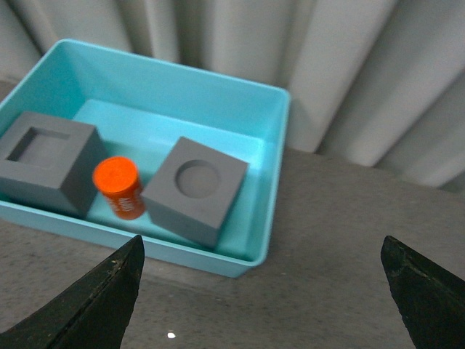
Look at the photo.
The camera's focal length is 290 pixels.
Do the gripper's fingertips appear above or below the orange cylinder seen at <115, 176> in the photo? Below.
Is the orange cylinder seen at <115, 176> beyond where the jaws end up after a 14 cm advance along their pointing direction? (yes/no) Yes.
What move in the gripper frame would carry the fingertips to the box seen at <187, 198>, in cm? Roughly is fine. 6 left, 10 down and 18 forward
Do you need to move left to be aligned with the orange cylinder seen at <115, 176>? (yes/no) Yes.
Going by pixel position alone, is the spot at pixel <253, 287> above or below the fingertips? Below.
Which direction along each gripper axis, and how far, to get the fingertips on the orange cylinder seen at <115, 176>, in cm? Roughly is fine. 14 left, 9 down and 20 forward
